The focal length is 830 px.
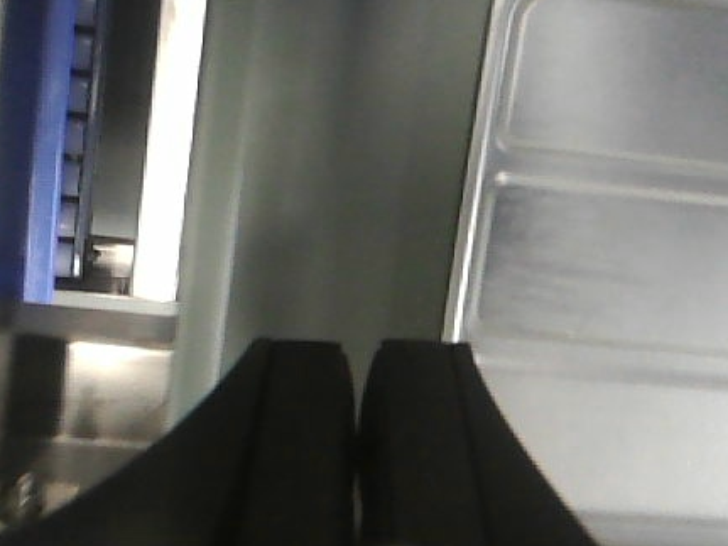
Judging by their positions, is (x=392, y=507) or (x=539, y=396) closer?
(x=392, y=507)

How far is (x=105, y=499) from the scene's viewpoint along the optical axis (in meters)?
0.072

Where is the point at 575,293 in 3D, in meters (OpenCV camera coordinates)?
(0.053, 0.005, 0.211)

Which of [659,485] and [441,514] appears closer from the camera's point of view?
[441,514]

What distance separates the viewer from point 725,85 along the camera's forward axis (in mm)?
205

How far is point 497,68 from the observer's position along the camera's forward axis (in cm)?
19.8

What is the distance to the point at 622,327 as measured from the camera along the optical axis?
215 mm

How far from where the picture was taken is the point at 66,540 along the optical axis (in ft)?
0.215

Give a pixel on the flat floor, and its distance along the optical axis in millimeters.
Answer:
[330, 156], 200 millimeters

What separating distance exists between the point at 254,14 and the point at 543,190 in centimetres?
8.1

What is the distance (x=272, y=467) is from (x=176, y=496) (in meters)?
0.011

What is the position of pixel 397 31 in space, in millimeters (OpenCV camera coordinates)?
(8, -58, 198)

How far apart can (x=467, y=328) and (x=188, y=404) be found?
69 millimetres

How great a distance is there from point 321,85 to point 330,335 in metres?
0.060

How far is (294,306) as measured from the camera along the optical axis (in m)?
0.203

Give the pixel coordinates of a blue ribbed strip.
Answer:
[76, 73]

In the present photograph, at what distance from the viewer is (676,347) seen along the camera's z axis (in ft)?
0.715

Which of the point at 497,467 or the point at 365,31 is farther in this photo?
the point at 365,31

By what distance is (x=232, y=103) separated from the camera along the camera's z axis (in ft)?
0.637
